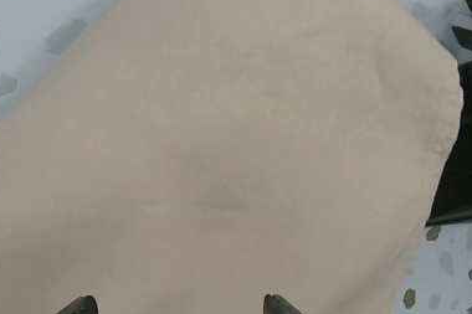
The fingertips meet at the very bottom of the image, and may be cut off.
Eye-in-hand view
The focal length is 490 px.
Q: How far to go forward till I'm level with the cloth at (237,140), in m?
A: Only counting the approach direction, the cloth at (237,140) is forward of the fingertip plane by 0.126 metres.
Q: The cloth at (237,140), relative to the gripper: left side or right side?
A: Measured against the claw, the cloth at (237,140) lies right.
